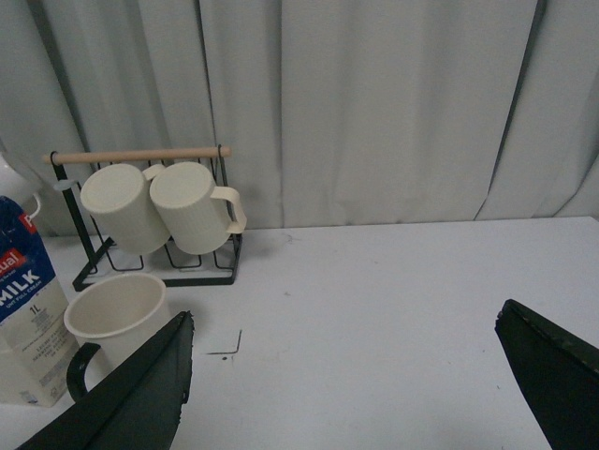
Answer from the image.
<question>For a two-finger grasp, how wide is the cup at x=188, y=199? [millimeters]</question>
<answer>86 millimeters</answer>
